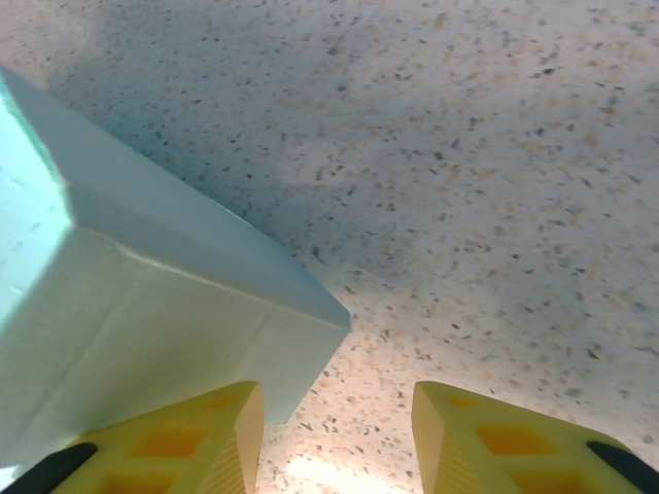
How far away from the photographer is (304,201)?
0.166 m

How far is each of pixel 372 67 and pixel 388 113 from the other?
2.1 centimetres

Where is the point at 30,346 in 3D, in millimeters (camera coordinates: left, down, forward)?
(42, 13, 56)

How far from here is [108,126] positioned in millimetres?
224

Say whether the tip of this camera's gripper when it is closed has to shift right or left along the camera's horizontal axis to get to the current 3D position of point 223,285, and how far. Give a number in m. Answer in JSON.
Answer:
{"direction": "left", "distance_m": 0.022}

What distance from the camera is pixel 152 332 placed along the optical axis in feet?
0.231

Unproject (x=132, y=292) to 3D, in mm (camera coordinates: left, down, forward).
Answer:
(31, 7, 63)

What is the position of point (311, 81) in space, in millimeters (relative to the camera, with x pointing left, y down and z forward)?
(8, -72, 170)

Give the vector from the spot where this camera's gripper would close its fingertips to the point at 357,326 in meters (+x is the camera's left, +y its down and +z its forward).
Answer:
(-0.009, -0.006, 0.058)

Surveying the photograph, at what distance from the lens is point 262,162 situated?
6.97 inches

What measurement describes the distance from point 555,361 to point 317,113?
12.6 centimetres

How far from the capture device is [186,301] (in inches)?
2.85

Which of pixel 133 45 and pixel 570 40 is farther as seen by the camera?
pixel 133 45

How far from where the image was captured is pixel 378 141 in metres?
0.155

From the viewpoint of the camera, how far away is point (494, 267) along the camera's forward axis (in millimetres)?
133

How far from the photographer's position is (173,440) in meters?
0.072

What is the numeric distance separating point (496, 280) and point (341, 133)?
0.082 meters

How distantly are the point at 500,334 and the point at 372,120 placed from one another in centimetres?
9.1

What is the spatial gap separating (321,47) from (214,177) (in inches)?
2.93

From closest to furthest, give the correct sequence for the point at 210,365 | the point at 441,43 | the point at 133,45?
the point at 210,365 < the point at 441,43 < the point at 133,45

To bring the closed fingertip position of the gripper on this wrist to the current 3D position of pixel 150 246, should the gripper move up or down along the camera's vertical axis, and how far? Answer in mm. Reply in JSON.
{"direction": "up", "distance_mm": 35}

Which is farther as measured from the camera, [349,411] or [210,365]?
[349,411]

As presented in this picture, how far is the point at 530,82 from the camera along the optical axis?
0.134 metres

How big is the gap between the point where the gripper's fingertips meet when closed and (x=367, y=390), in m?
0.059

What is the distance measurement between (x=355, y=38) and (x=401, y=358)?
127mm

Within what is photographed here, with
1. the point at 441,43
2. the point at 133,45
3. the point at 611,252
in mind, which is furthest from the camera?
the point at 133,45

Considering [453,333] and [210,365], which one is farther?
[453,333]
